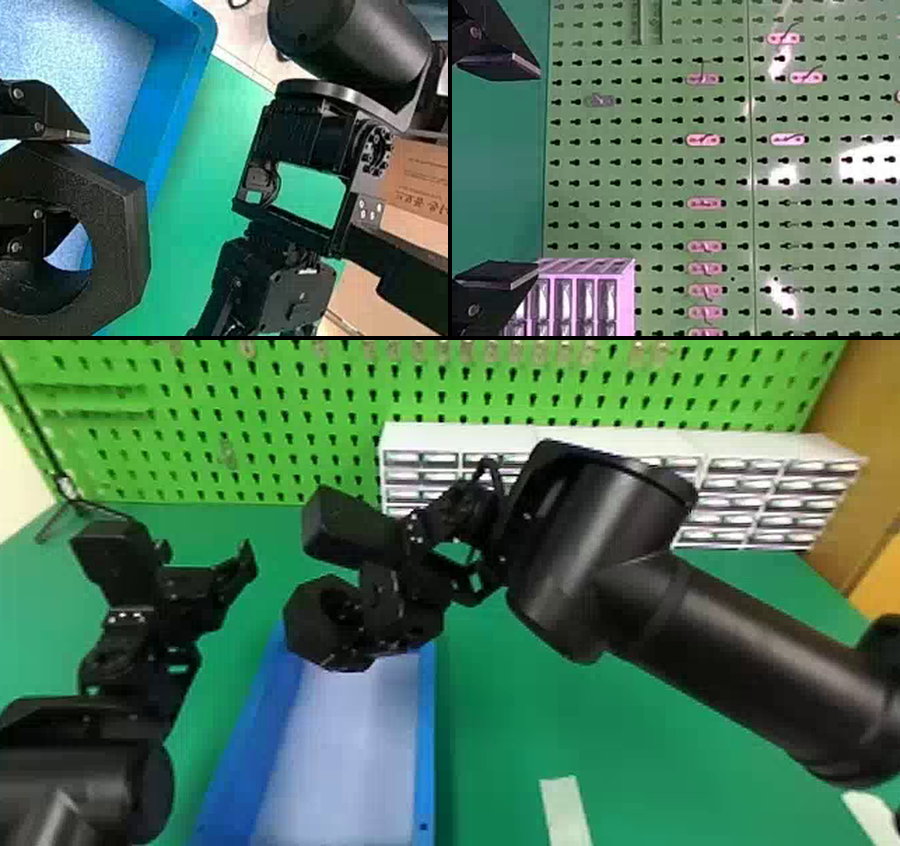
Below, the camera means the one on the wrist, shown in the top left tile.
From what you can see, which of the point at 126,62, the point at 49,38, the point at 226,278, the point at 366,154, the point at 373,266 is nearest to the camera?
the point at 373,266

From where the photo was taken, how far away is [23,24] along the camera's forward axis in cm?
28.5

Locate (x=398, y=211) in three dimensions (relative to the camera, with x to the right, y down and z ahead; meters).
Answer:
(1.208, 0.307, 2.136)

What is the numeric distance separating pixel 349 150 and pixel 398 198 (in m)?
2.266

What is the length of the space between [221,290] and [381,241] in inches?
4.21

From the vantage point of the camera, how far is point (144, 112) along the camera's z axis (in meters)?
0.353

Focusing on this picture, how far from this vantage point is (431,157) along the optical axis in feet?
6.786

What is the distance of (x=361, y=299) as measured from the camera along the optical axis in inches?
82.10

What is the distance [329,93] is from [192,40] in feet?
0.603

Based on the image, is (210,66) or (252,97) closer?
(210,66)

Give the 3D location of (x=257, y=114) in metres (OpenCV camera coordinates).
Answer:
(0.056, -0.093, 0.528)

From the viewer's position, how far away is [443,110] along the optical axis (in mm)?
2035

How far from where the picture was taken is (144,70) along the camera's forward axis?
37.4 centimetres

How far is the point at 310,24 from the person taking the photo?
0.657ft

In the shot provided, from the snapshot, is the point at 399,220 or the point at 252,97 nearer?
the point at 252,97

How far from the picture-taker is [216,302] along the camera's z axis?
0.684 ft

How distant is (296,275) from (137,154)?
21.9 centimetres

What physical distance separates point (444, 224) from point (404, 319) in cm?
64.5

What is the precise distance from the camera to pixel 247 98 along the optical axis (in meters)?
0.505

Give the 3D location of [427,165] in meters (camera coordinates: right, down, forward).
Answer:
(1.365, -0.014, 2.072)

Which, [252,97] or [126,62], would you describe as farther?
[252,97]

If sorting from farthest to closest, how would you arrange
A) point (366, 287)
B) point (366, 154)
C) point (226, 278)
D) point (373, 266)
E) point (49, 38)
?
point (366, 287), point (49, 38), point (226, 278), point (366, 154), point (373, 266)
